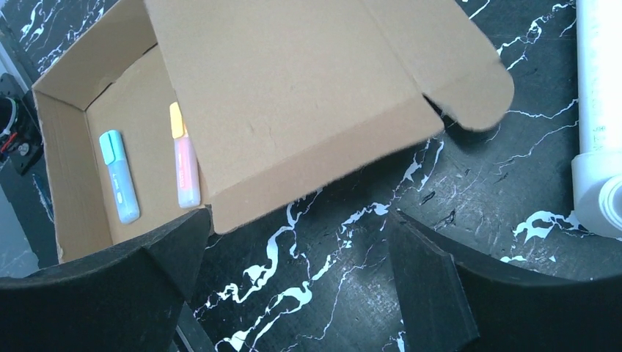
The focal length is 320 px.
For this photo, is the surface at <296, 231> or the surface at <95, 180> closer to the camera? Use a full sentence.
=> When the surface at <296, 231> and the surface at <95, 180> are compared by distance to the camera, the closer is the surface at <296, 231>.
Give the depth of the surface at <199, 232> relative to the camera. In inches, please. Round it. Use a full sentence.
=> From where the picture was taken, the surface at <199, 232> is about 5 inches away.
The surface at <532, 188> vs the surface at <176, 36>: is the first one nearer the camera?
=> Yes
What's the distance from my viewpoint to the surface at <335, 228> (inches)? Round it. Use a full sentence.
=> The surface at <335, 228> is at a depth of 11 inches.
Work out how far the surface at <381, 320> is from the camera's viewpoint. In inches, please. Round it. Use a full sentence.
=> The camera depth at the surface at <381, 320> is 10 inches.
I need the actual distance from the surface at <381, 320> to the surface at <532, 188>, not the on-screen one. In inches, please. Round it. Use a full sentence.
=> From the surface at <381, 320> to the surface at <532, 188> it is 6 inches.
